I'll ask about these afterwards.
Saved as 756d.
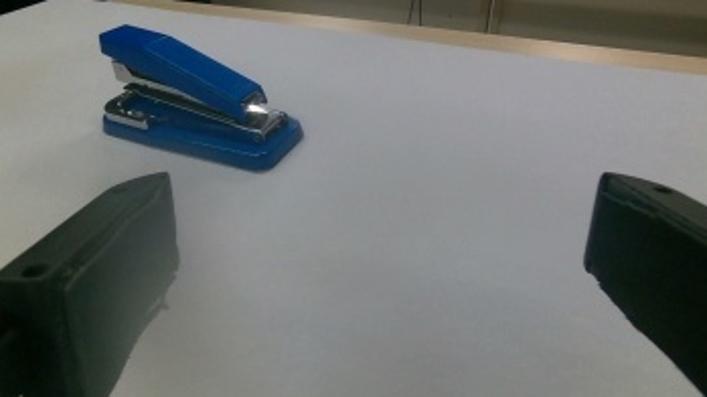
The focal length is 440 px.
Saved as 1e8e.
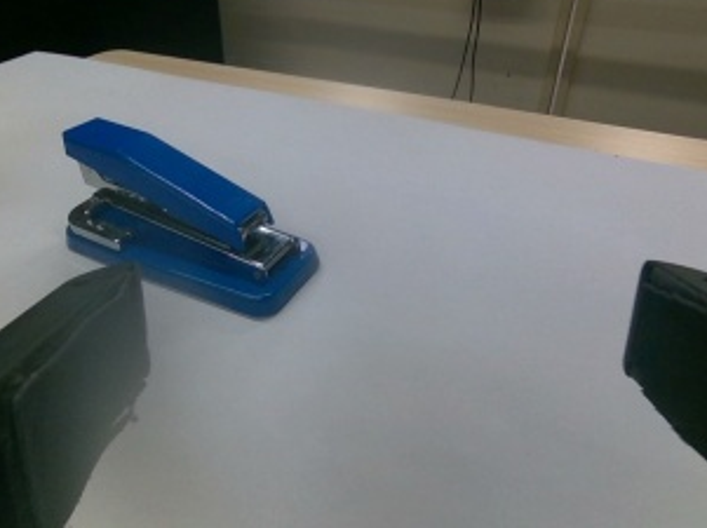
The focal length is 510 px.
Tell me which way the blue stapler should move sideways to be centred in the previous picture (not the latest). right
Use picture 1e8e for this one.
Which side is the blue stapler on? left
